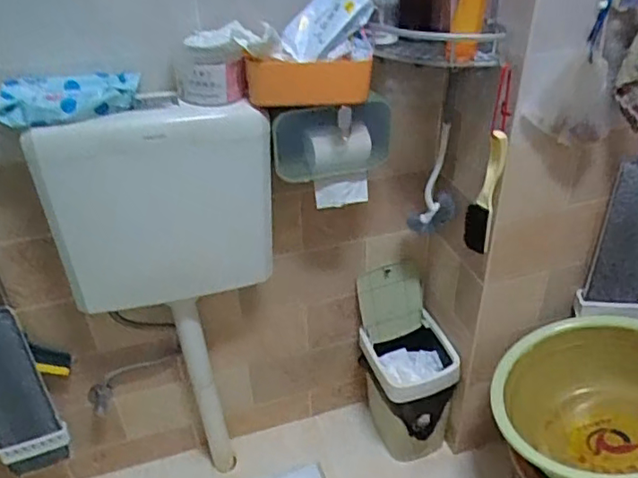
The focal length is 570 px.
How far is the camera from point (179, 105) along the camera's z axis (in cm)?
88.2

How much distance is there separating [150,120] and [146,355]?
589 millimetres

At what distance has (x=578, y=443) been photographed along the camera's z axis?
3.719ft

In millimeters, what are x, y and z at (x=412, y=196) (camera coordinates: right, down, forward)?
(207, -94, 1246)

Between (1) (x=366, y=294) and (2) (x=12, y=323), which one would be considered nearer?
(2) (x=12, y=323)

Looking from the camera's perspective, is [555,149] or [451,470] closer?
[555,149]

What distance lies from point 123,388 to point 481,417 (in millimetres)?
851

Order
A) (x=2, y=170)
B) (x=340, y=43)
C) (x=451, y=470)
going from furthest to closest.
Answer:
1. (x=451, y=470)
2. (x=2, y=170)
3. (x=340, y=43)

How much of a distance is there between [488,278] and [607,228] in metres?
0.25

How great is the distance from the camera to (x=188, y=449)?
4.715ft

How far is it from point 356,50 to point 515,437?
0.73 meters

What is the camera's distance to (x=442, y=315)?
1411 millimetres

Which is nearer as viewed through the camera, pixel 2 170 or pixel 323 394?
pixel 2 170

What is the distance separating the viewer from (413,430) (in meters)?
1.34

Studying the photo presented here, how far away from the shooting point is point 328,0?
0.87 meters

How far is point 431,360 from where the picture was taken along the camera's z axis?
4.472ft

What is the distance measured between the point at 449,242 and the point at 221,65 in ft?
2.07

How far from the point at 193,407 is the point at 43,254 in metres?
0.53

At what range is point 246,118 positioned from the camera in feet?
2.89

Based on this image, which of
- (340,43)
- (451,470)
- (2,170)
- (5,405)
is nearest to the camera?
(340,43)

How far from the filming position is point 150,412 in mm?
1347

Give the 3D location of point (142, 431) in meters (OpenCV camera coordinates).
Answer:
(-0.425, 0.462, 1.370)

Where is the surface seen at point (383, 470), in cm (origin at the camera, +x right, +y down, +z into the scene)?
(16.4, 58.5, 142.5)
